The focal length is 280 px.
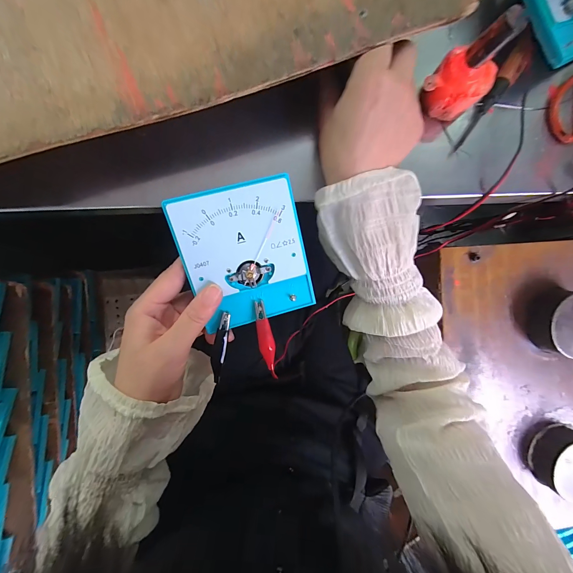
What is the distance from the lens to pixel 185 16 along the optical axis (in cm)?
19.7

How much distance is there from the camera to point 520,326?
40.8 cm

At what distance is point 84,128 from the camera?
0.20 metres

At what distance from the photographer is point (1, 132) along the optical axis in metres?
0.19

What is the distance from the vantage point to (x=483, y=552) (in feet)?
0.59

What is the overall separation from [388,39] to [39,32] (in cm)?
24.8

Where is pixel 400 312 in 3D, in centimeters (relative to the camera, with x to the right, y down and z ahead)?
(10.4, 2.4, 25.2)

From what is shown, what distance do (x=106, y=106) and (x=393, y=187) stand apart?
22.4 centimetres

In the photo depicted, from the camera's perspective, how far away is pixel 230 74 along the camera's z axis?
201mm

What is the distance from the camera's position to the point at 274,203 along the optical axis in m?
0.22

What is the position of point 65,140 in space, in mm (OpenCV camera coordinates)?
(-154, -102, 195)

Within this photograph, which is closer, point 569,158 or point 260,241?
point 260,241

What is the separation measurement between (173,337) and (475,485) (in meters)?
0.24

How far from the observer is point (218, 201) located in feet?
0.69

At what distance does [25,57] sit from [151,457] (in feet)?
1.02

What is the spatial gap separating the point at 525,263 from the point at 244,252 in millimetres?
423

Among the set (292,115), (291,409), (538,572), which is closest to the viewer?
(538,572)

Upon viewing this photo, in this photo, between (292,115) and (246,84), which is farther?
(292,115)

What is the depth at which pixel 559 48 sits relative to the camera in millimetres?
233

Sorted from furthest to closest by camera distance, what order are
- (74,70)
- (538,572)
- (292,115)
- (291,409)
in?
(291,409), (292,115), (74,70), (538,572)

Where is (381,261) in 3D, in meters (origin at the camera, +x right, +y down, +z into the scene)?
(0.083, -0.022, 0.240)

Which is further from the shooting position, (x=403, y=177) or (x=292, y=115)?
(x=292, y=115)

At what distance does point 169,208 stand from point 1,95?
13.1 centimetres
